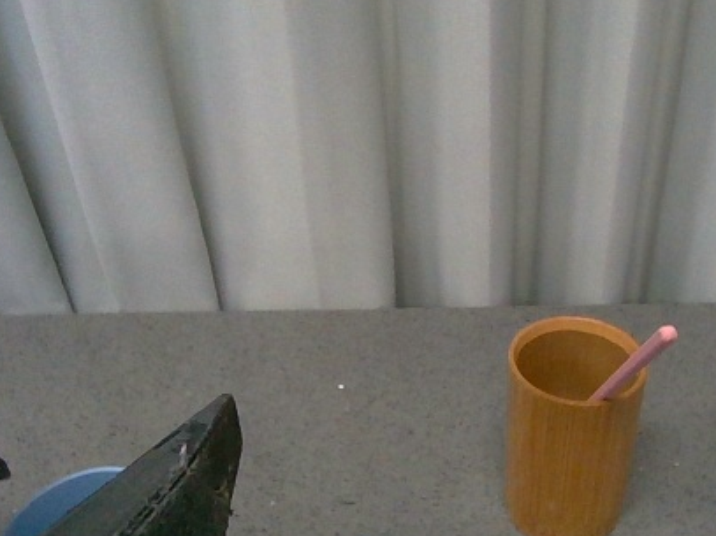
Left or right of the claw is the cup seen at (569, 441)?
Right.

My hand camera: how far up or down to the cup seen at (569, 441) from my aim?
Down 8.7 inches.

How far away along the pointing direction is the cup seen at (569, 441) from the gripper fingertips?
Around 8.5 inches.

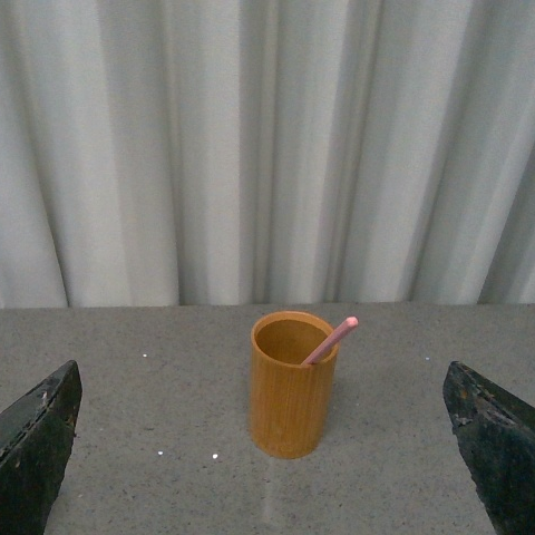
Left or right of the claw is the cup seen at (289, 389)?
Right.

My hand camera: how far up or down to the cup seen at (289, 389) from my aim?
Down 8.6 inches.

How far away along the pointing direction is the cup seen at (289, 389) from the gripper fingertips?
Around 8.5 inches.

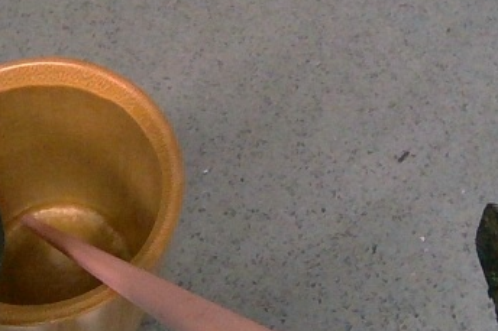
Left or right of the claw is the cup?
Left.

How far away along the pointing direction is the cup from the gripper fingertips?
Around 3.9 inches.

